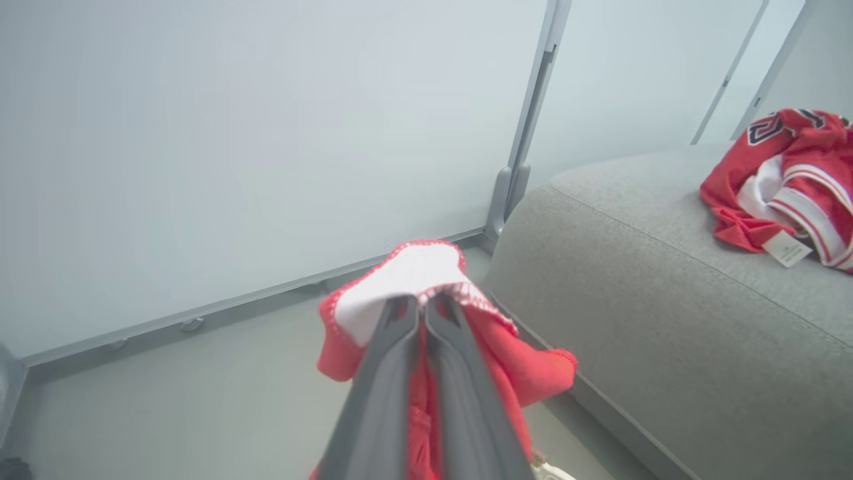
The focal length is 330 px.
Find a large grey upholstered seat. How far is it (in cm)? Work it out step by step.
Position in the image: (632, 321)
Edge pixels: (600, 422), (772, 258)
Size in the image = sqrt((772 - 600)**2 + (422 - 258)**2) = 238 px
True size ~ 29.9 cm
Distance from the camera = focal length * true size / size in the image = 330 * 29.9 / 238 = 41.5 cm
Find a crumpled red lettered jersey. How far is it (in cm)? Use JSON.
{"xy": [786, 167], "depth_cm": 32.0}
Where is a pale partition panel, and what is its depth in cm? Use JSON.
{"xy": [266, 146], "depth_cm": 47.1}
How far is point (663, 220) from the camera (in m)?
0.382
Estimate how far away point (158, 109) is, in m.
0.377
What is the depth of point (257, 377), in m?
0.540
